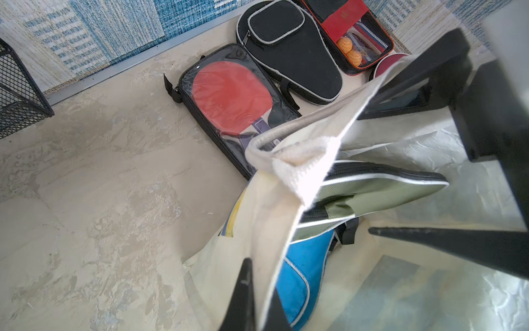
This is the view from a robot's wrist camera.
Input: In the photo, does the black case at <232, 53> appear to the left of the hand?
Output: yep
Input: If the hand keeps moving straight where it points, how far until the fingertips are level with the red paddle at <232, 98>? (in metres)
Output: 0.324 m
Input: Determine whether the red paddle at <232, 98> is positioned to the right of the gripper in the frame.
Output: nope
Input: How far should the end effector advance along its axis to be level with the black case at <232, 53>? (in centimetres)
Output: 39.3 cm
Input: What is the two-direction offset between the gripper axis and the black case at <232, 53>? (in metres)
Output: 0.050 m left and 0.101 m up
